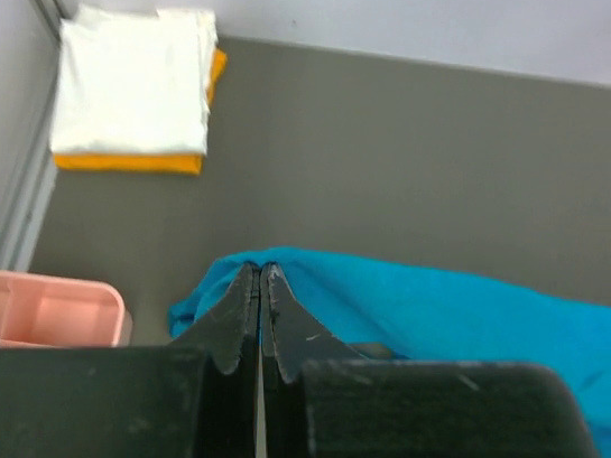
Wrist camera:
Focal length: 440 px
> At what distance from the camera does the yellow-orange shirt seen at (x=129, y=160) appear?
About 0.539 m.
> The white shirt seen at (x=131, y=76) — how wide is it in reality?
About 0.182 m.
